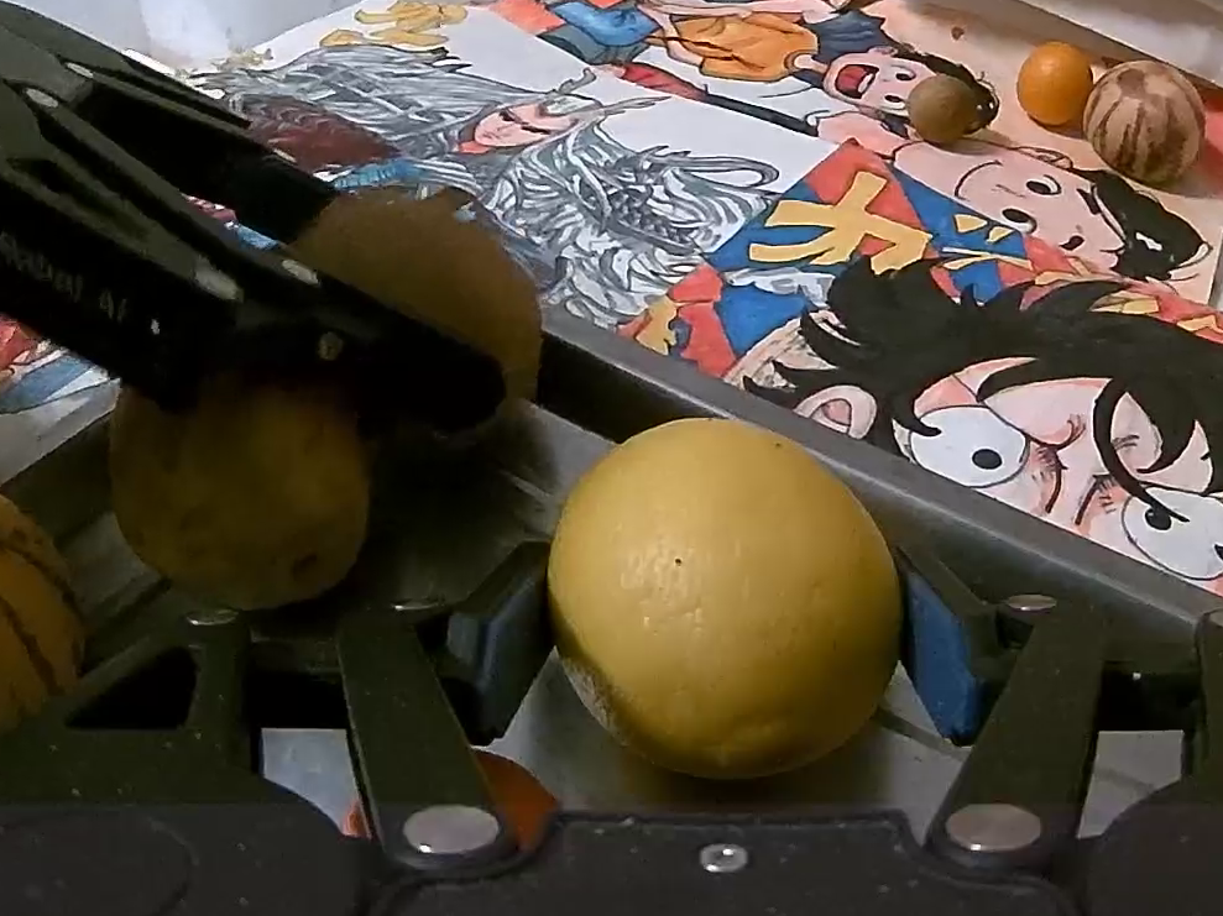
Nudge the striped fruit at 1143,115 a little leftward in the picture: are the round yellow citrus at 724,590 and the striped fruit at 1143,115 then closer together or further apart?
closer together
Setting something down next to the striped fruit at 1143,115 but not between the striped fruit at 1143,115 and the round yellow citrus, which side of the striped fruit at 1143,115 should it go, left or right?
right
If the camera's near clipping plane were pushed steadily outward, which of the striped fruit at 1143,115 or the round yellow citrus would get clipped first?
the round yellow citrus
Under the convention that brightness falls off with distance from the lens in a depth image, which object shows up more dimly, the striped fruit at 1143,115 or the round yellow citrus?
the striped fruit
